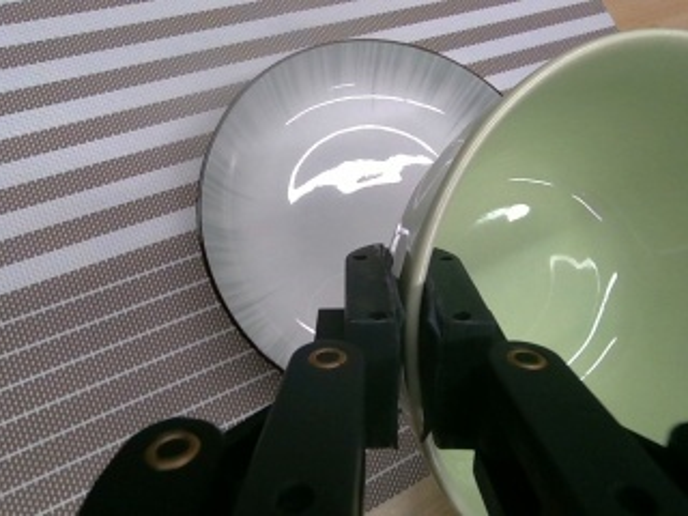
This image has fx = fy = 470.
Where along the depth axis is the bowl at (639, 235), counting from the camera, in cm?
17.9 cm

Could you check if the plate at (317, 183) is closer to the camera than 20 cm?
nope

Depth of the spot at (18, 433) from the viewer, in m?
0.188 m

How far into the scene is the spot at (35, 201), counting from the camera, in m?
0.209 m

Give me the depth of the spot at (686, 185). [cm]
16.4 cm

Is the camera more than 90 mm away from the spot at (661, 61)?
yep

